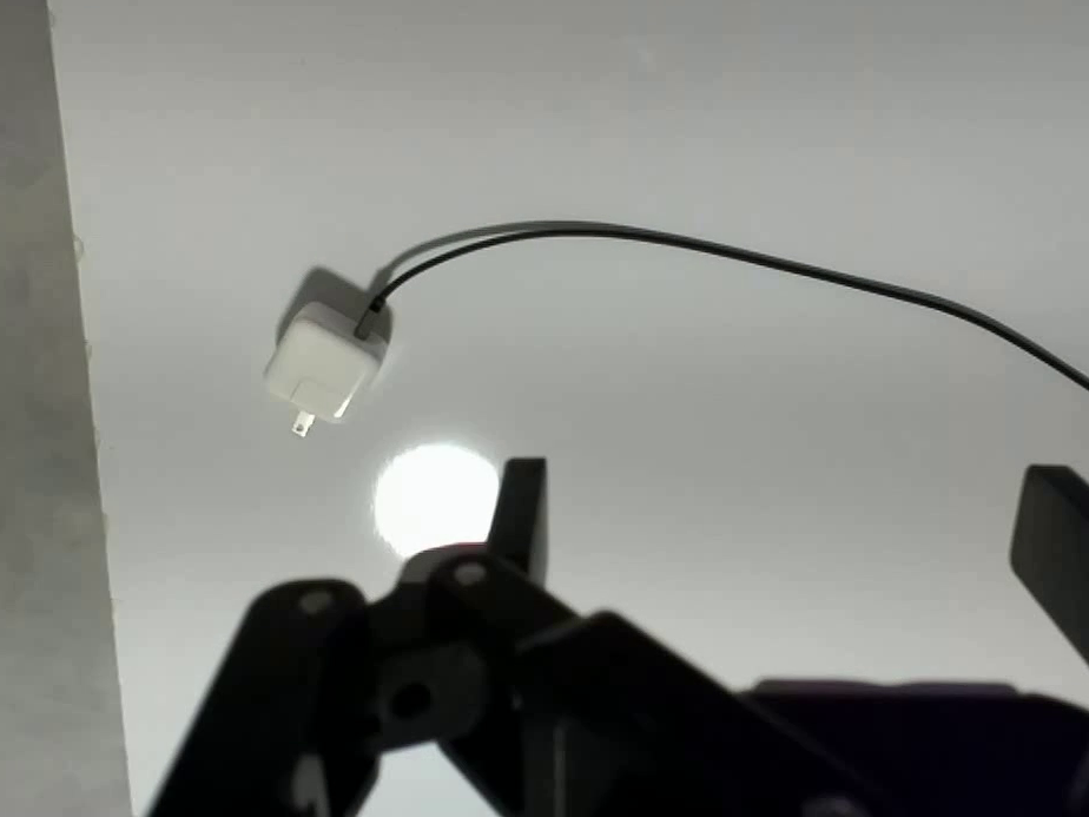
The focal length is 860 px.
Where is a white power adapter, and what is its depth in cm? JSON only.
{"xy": [322, 370], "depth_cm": 40.7}
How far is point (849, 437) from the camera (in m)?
0.48
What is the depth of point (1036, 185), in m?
0.43
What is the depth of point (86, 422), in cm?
45.4
